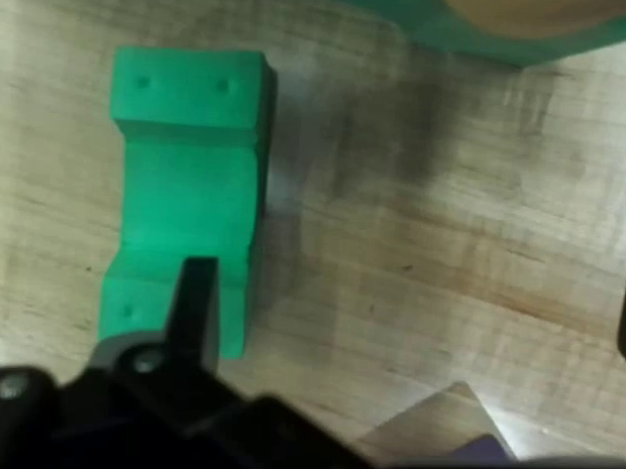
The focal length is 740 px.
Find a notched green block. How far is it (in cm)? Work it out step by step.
Position in the image: (190, 187)
Endpoints: (121, 196), (262, 207)
Apparent size = sqrt((262 - 121)^2 + (207 - 196)^2) = 141 px
True size ≈ 3.8 cm
Depth = focal length * true size / apparent size = 740 * 3.8 / 141 = 19.9 cm
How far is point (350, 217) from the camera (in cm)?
22.0
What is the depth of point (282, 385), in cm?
22.6
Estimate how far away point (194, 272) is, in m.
0.144
